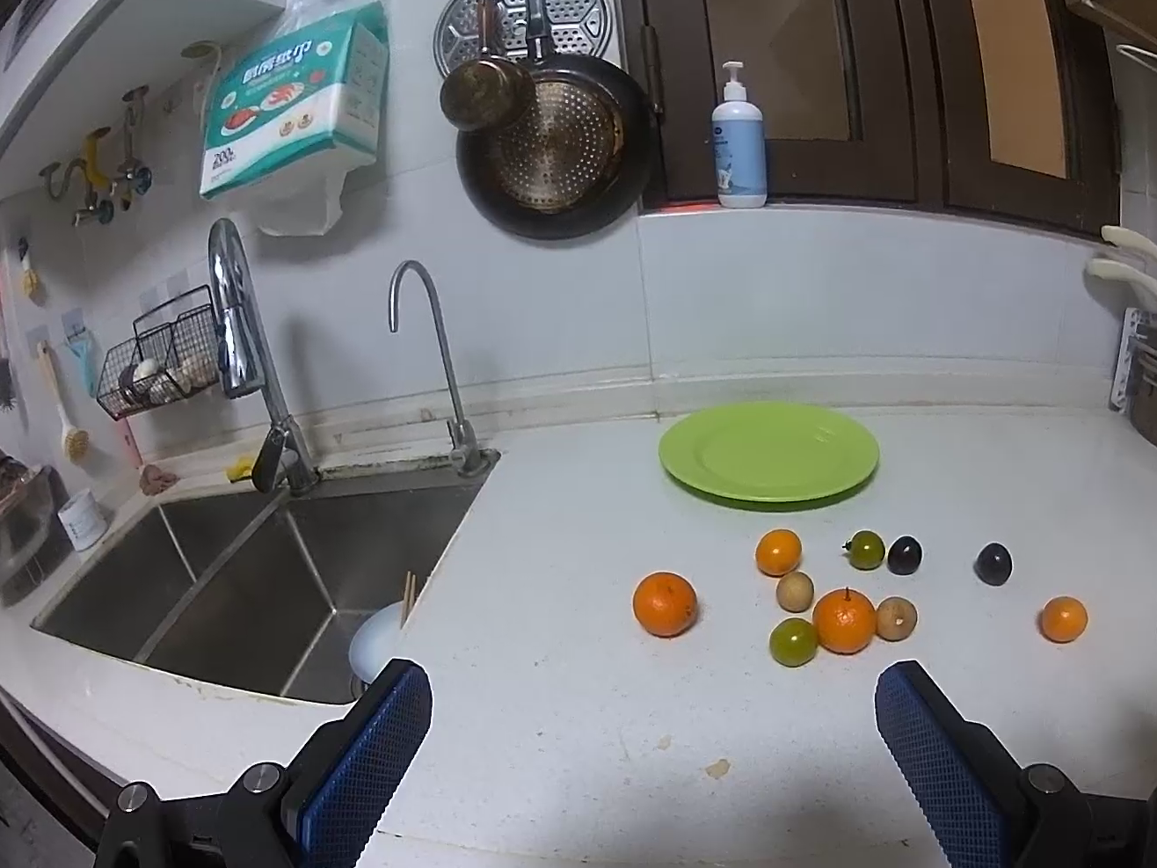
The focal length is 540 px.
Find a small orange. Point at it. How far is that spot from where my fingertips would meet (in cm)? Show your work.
Where the fingertips would meet: at (652, 651), depth ≈ 13.1 cm
Small orange: at (666, 602), depth ≈ 32.7 cm
Forward = object depth - fingertip depth = 32.7 - 13.1 = 19.6 cm
Right of the fingertips ≈ 0.8 cm
Down from the fingertips ≈ 2.1 cm
Total distance = sqrt(forward^2 + right^2 + down^2) = sqrt(19.6^2 + 0.8^2 + 2.1^2) = 19.7 cm
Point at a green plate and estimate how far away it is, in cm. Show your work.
Pixel: (745, 451)
Edges: (659, 452), (878, 452)
Size in the image = 878 - 659 = 219 px
Actual size ≈ 21.6 cm
Depth = focal length * actual size / size in the image = 540 * 21.6 / 219 = 53.3 cm
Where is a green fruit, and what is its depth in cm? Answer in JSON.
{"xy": [793, 642], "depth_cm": 30.1}
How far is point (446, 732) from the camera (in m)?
0.284
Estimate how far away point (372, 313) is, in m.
0.606
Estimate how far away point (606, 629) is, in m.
0.352
